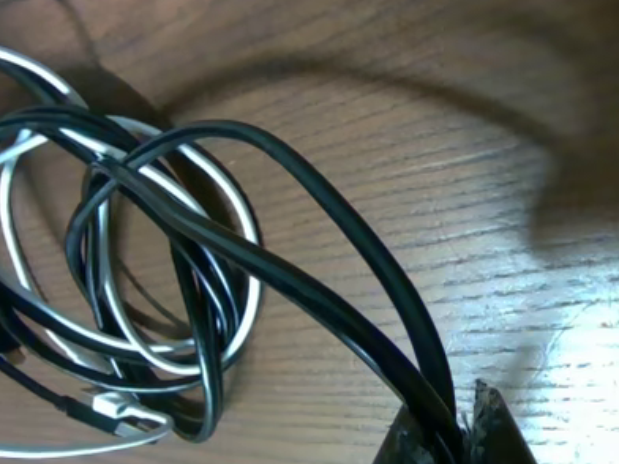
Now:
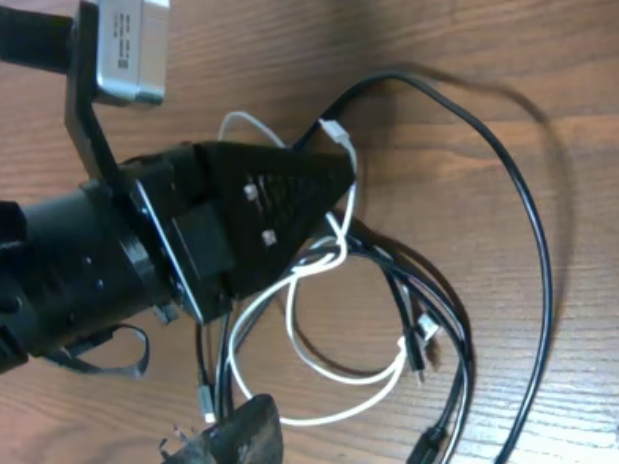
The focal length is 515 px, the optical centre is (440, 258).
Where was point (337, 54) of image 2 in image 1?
out of view
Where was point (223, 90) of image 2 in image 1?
out of view
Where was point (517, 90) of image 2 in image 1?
out of view
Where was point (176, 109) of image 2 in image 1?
out of view
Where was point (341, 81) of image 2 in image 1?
out of view
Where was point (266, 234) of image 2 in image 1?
moved
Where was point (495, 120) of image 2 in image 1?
out of view
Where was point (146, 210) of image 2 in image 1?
moved
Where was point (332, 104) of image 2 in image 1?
out of view
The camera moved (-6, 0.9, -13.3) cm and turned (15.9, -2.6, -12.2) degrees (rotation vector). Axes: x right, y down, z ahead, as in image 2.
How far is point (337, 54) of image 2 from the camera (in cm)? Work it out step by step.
In image 1: out of view, so can't triangulate
Depth ~ 32.7 cm
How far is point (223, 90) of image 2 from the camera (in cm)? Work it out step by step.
In image 1: out of view, so can't triangulate
Depth ~ 37.0 cm
